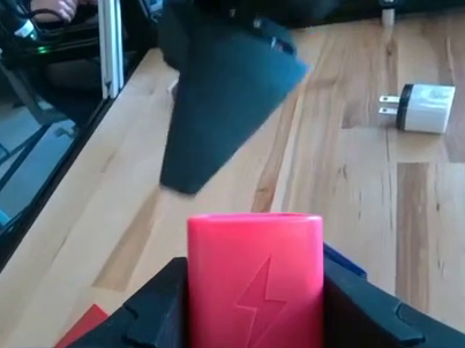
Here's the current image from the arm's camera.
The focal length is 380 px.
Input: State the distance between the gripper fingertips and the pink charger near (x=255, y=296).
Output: 26 mm
